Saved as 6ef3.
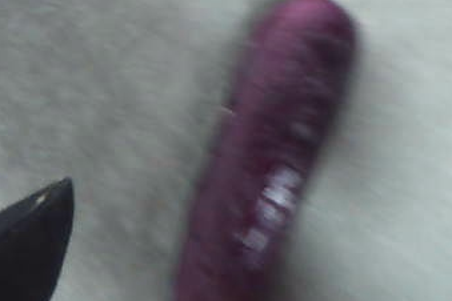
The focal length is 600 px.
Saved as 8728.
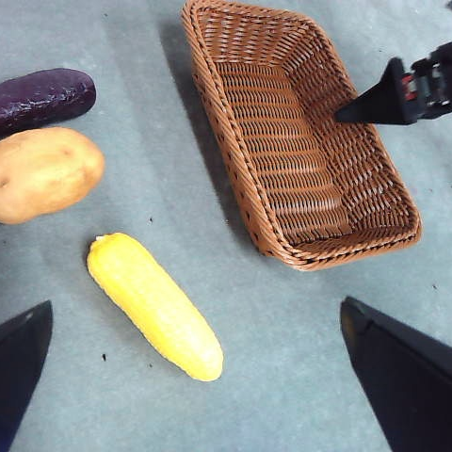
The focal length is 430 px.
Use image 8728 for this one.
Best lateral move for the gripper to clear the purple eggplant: right.
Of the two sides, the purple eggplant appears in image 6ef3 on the right.
